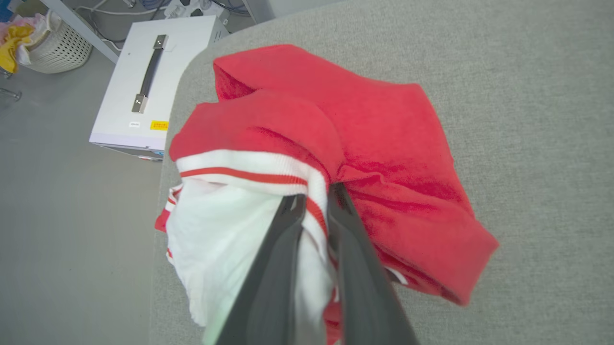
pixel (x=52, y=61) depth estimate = 78 centimeters
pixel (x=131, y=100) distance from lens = 52 centimeters
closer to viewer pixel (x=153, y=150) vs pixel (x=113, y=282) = pixel (x=153, y=150)
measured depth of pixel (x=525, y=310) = 13 centimeters
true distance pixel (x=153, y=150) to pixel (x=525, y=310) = 60 centimeters
